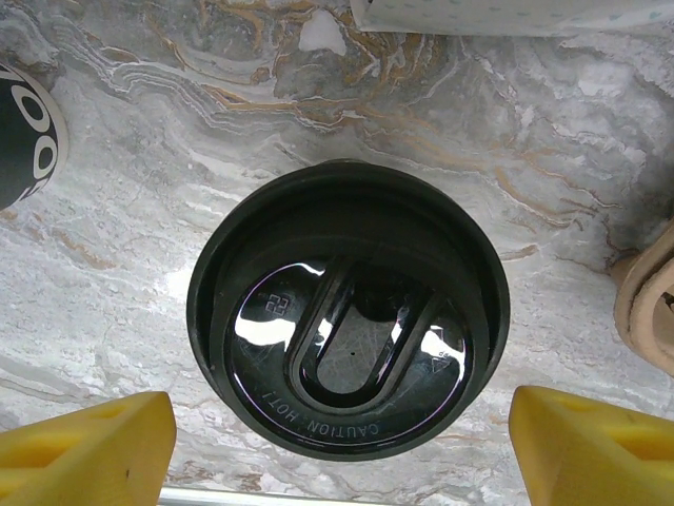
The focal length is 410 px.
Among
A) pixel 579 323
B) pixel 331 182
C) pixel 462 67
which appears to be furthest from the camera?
pixel 579 323

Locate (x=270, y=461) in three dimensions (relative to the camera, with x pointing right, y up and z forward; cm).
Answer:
(-4.6, -14.1, 27.8)

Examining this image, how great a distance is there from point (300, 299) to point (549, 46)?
175mm

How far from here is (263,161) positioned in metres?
0.21

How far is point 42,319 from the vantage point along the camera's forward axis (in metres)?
0.24

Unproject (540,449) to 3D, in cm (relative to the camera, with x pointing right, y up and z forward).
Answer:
(4.1, -3.9, 8.2)

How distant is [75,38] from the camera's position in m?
0.19

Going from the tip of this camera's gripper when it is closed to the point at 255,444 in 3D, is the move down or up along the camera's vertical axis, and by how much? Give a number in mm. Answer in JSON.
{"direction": "down", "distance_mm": 92}

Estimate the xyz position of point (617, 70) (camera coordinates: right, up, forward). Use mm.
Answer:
(131, 86, 190)

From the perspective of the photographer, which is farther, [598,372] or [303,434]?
[598,372]

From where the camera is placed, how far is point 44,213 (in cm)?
21.5

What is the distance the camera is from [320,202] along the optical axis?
0.10m

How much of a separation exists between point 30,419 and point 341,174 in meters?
0.29

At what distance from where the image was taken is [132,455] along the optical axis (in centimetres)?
7.7

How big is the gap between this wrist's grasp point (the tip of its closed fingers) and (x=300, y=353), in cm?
1.7

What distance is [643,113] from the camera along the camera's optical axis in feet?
0.65

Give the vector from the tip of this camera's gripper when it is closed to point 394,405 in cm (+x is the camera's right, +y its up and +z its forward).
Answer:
(1.4, -0.5, 1.5)

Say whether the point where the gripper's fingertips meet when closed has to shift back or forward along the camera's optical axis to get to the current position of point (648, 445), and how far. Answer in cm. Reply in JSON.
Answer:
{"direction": "back", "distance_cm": 2.2}

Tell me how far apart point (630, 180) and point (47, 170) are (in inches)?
11.21

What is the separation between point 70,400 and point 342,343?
24.6 cm

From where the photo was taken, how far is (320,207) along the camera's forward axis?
3.79 inches

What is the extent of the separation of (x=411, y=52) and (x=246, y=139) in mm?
88

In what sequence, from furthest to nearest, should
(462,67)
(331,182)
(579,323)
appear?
(579,323) > (462,67) > (331,182)

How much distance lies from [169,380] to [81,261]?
0.286ft

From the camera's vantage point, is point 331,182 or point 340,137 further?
point 340,137

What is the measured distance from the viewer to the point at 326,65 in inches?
7.48

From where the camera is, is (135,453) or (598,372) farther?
(598,372)
